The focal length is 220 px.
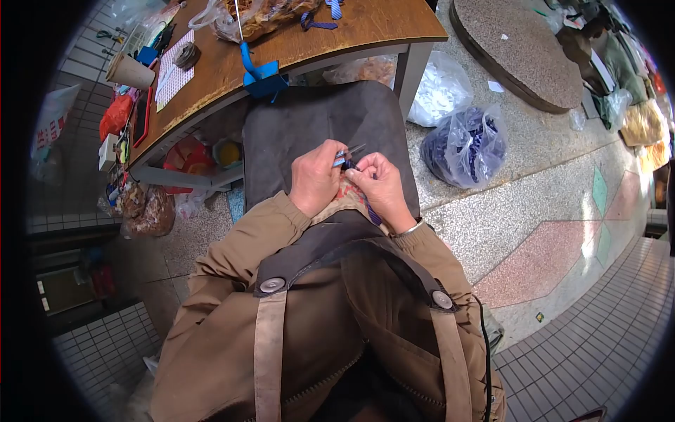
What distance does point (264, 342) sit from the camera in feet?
0.428

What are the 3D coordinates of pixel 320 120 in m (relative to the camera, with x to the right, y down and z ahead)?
(-0.078, -0.193, 0.436)

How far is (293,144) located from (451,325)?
413mm

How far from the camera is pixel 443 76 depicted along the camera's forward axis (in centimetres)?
81.6

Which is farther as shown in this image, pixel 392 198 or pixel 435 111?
pixel 435 111

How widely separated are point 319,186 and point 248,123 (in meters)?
0.249

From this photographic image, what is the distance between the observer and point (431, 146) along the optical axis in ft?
2.820

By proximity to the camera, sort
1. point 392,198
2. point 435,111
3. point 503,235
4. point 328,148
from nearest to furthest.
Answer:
point 328,148
point 392,198
point 435,111
point 503,235

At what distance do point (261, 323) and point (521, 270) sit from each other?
4.121 ft

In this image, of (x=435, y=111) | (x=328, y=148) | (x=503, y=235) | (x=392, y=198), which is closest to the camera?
(x=328, y=148)

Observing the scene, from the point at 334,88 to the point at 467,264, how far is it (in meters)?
0.960

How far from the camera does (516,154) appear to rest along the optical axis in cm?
89.7

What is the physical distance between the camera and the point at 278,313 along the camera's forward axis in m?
0.153

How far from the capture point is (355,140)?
383 mm

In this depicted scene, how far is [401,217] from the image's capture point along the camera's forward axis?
13.08 inches

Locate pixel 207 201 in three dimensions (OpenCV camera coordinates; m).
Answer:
(-0.890, -0.048, 1.066)

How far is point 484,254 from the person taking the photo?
0.928 meters

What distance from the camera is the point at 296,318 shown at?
15.0 centimetres

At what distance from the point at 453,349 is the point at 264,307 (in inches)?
6.48

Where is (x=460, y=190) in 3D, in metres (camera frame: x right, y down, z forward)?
(0.495, -0.092, 0.950)

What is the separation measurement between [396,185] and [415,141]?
717 mm

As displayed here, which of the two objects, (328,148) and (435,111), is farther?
(435,111)
